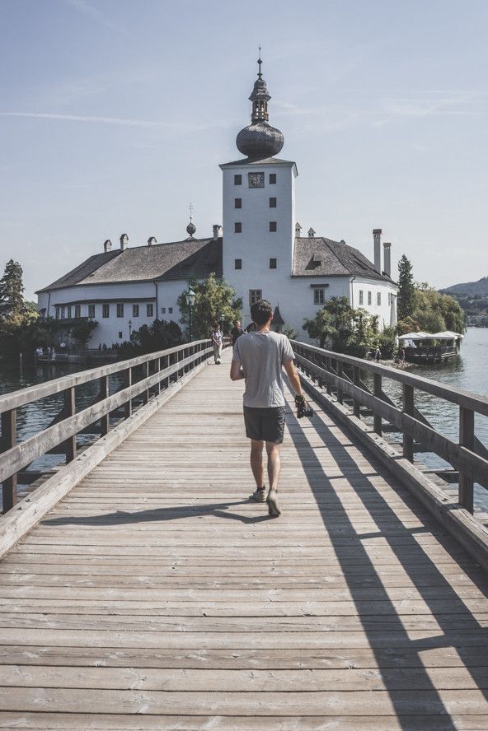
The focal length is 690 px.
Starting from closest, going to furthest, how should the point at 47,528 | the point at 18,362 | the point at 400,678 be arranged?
the point at 400,678, the point at 47,528, the point at 18,362

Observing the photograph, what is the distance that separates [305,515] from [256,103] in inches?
2634

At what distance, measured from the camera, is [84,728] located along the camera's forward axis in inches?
108

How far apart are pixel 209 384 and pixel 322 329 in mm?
40533

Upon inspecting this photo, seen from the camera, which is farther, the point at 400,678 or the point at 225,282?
the point at 225,282

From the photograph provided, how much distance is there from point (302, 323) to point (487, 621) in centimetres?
5903

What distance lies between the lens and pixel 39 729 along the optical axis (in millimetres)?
2720

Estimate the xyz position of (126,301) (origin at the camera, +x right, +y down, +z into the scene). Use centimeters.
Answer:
(-1229, -669, 7123)

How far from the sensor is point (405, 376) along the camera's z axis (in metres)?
6.88

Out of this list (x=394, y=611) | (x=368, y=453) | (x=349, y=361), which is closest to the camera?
(x=394, y=611)

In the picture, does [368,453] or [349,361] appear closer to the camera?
[368,453]

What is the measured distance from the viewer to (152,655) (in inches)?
131

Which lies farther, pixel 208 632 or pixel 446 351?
pixel 446 351

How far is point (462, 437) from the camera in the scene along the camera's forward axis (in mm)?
5011

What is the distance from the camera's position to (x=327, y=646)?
11.3 ft

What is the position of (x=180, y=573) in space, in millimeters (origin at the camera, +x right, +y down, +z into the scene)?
(-413, 1340, 4459)

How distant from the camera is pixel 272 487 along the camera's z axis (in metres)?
5.91

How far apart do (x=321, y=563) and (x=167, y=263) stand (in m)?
69.3

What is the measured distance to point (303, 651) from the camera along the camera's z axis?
340 centimetres

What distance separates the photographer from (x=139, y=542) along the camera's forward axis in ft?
16.7

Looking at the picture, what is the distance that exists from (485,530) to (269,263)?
195 ft

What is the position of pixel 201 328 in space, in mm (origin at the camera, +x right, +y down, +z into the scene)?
(-3565, -3089, 57378)

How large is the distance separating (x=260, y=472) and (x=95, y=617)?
2747 millimetres
